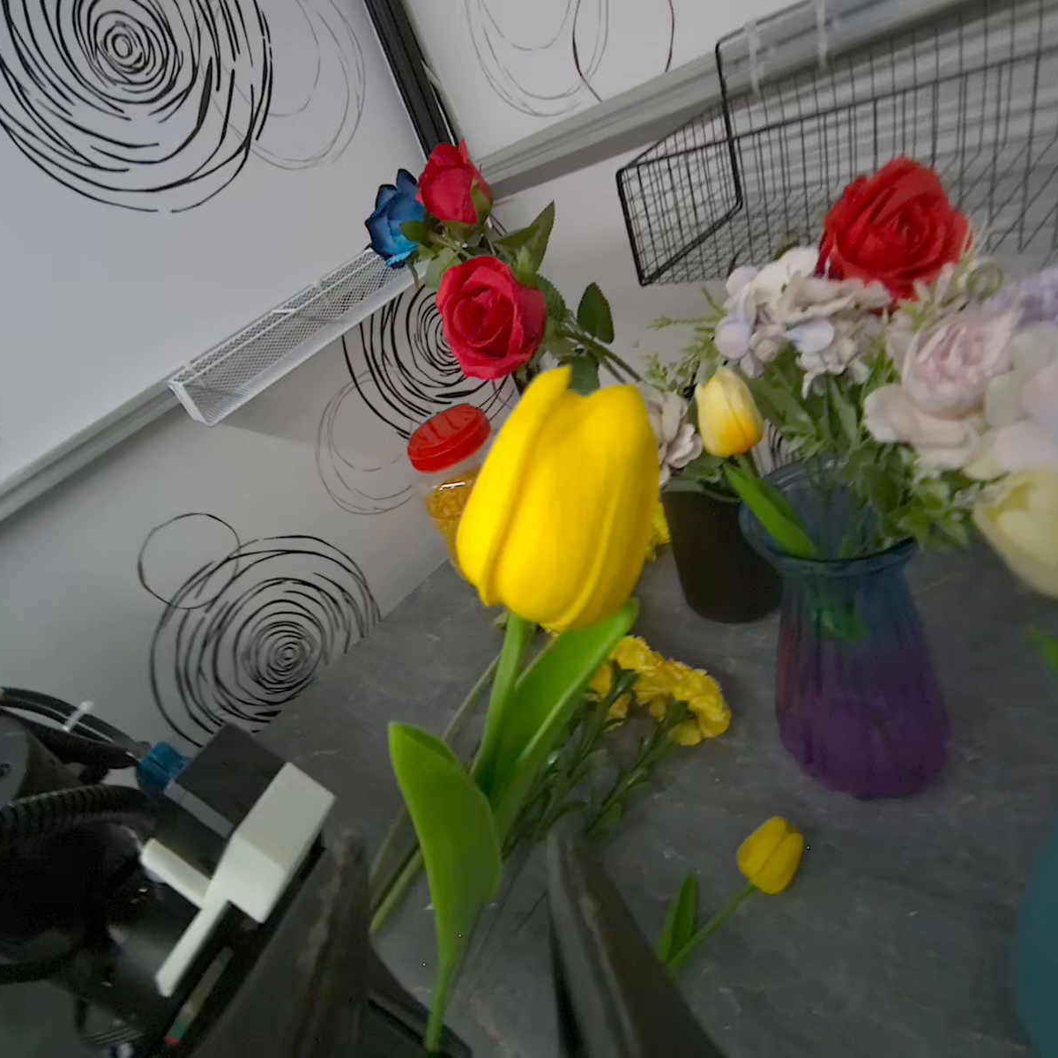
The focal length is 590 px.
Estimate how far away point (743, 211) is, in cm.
53.9
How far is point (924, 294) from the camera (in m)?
0.29
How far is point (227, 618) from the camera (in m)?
0.80
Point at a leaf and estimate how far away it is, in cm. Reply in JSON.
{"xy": [595, 324], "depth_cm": 41.6}
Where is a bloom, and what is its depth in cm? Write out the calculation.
Location: (555, 526)
Edges: (483, 469), (649, 528)
Span in pixels = √((649 - 483)² + (528 - 469)²) = 176 px
True span ≈ 3.2 cm
Distance from the camera = focal length × true span / span in pixels = 590 × 3.2 / 176 = 10.7 cm
